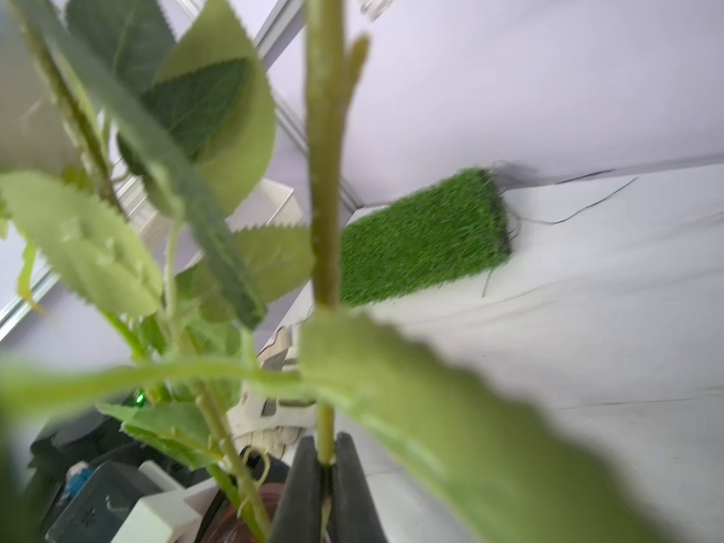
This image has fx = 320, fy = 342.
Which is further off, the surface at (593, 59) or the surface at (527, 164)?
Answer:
The surface at (527, 164) is the farther one.
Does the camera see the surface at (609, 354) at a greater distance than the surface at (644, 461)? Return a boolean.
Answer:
True
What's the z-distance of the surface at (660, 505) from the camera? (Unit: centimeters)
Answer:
Maybe 23.9 cm.
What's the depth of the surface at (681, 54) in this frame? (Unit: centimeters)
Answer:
It's roughly 33.8 cm from the lens.
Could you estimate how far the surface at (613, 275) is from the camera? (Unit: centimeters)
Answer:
Roughly 35.2 cm.
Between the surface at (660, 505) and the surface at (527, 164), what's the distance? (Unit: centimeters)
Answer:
About 40.0 cm.
